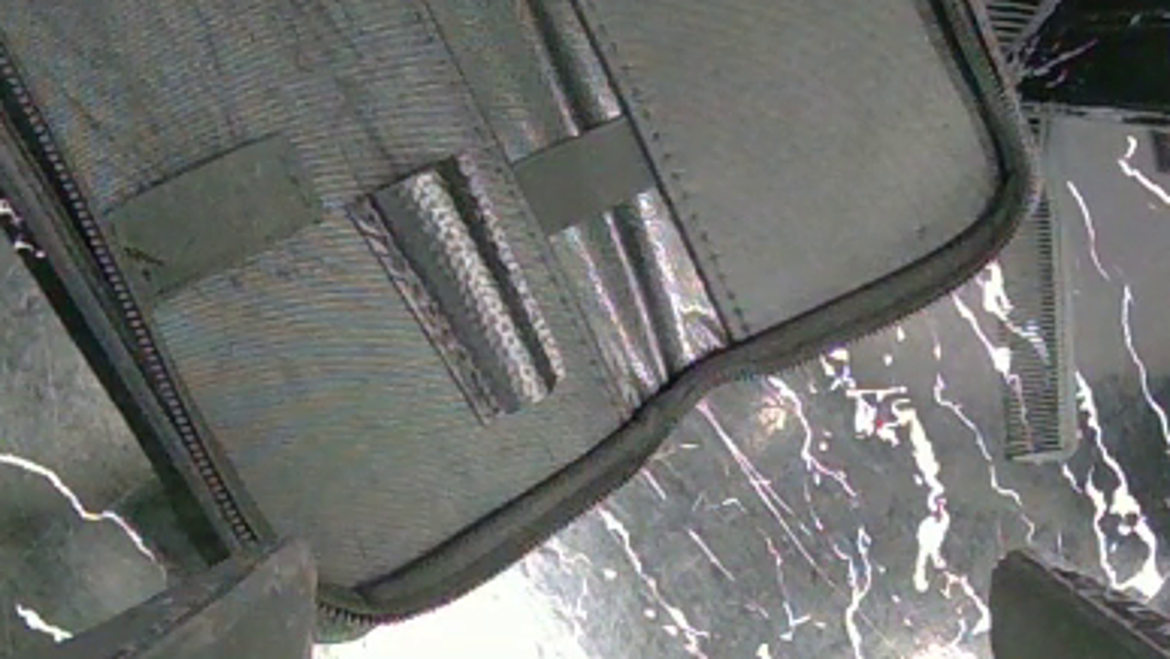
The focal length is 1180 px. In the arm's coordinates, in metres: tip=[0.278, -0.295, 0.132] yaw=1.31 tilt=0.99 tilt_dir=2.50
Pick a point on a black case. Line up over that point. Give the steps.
Black case: pixel (461, 80)
Where the gripper would land: (396, 524)
Offset right in the picture ≈ 0.013 m
Offset up in the picture ≈ 0.094 m
Picture right, in the arm's axes = (cos(yaw), sin(yaw)) = (cos(1.31), sin(1.31)) = (0.258, 0.966)
Picture up, in the arm's axes = (-sin(yaw), cos(yaw)) = (-0.966, 0.258)
Move = offset right × picture right + offset up × picture up = 0.013 × (0.258, 0.966) + 0.094 × (-0.966, 0.258) = (-0.087, 0.037) m
Goal = tip + move = (0.278, -0.295) + (-0.087, 0.037) = (0.191, -0.258) m
Length of the move = √((-0.087)² + 0.037²) = 0.095 m
Already lined up (within 0.02 m)? 0.095 ≥ 0.02, so no
